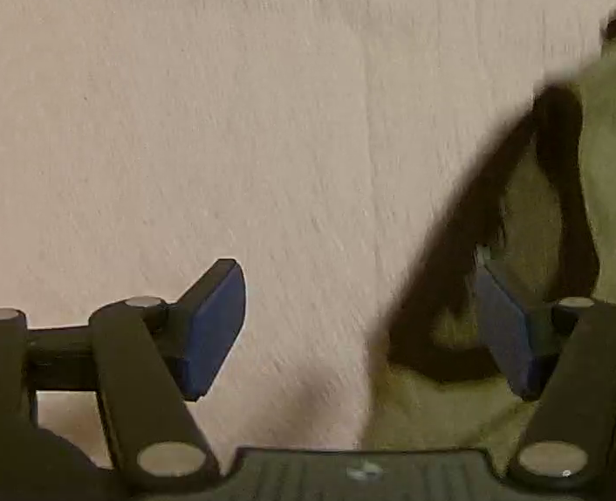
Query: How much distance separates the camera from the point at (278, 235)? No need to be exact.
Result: I'd say 27 cm.
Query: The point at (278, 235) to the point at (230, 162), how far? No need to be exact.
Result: 4 cm
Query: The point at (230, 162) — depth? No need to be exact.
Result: Roughly 28 cm.
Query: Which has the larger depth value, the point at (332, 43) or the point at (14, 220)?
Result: Probably the point at (332, 43).
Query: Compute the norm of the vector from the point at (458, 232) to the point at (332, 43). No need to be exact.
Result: The distance is about 11 cm.
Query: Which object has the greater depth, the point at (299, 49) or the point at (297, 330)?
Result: Farther: the point at (299, 49)
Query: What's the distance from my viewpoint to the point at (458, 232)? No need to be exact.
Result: I'd estimate 29 cm.
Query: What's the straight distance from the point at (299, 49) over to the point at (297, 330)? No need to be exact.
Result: Roughly 13 cm.
